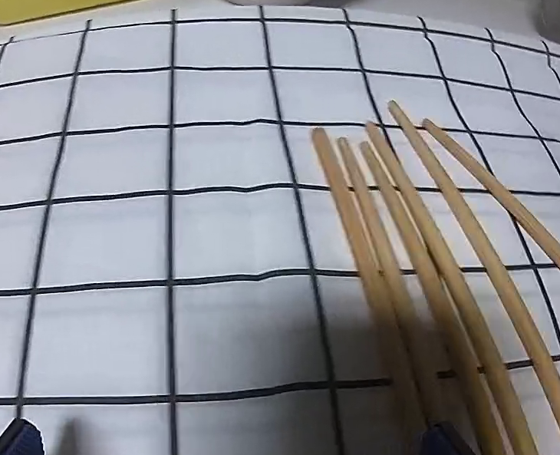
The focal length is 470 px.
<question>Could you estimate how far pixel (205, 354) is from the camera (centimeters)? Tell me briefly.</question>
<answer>From where the picture was taken, pixel (205, 354) is about 13.5 cm away.</answer>
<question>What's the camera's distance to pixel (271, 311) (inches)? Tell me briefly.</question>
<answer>The estimated depth of pixel (271, 311) from the camera is 5.7 in.</answer>
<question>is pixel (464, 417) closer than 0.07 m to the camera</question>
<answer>no</answer>
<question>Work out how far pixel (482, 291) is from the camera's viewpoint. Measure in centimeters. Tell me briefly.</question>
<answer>The camera is separated from pixel (482, 291) by 16.1 cm.</answer>
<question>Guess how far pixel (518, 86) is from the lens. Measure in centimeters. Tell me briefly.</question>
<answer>From where the picture was taken, pixel (518, 86) is about 24.9 cm away.</answer>
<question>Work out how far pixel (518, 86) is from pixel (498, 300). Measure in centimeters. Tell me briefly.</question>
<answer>Measured point to point, pixel (518, 86) and pixel (498, 300) are 15.8 cm apart.</answer>
